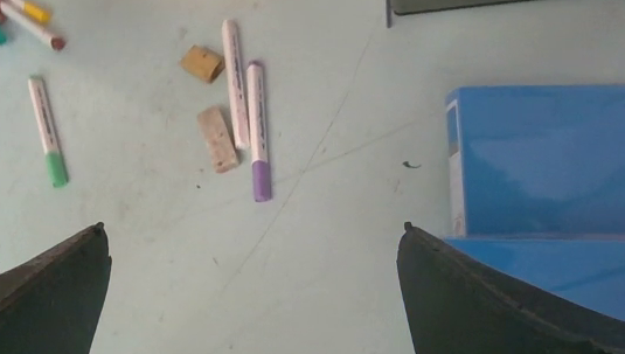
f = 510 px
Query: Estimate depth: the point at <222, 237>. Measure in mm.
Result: 381 millimeters
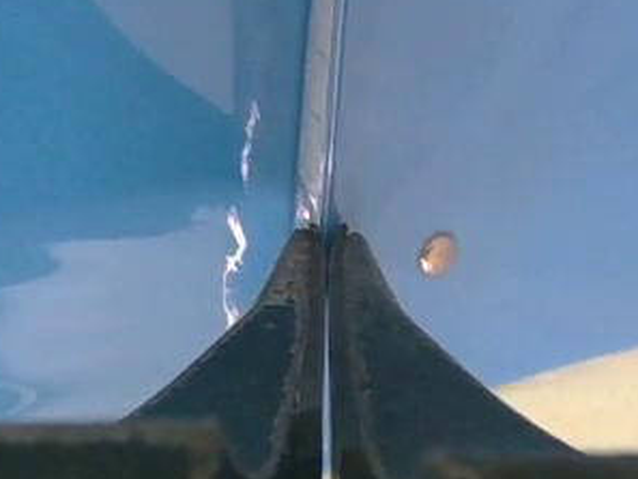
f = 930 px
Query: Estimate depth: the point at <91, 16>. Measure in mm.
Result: 134 millimeters
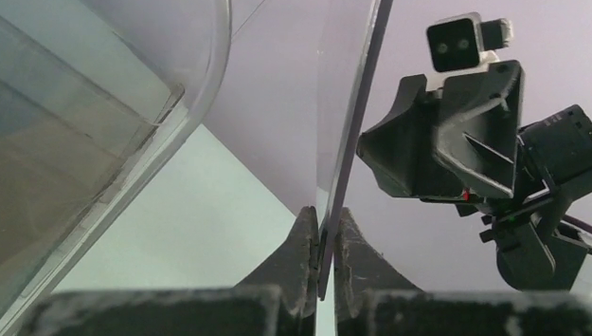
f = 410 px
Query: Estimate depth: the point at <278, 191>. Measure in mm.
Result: 705 millimeters
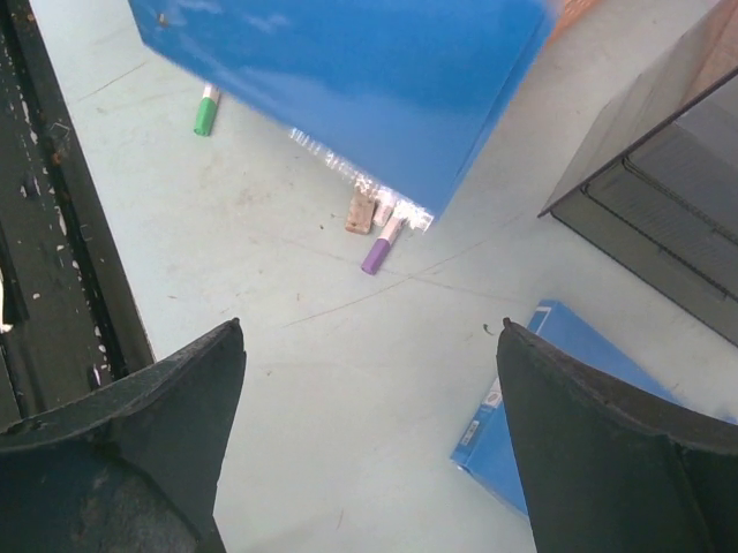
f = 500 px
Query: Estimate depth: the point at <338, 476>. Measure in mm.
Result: 368 millimeters
